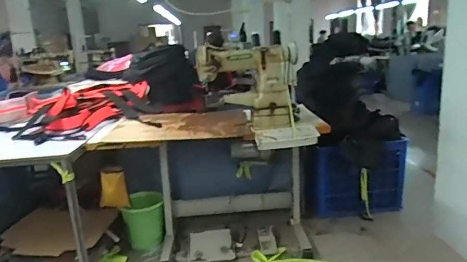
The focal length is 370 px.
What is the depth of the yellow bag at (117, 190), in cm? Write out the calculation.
Edge pixels: (115, 166), (115, 207)
Real span ≈ 19.2 cm
Apparent span = 207 - 166 = 41 px
Distance from the camera = focal length · real span / apparent span = 370 · 19.2 / 41 = 173.3 cm
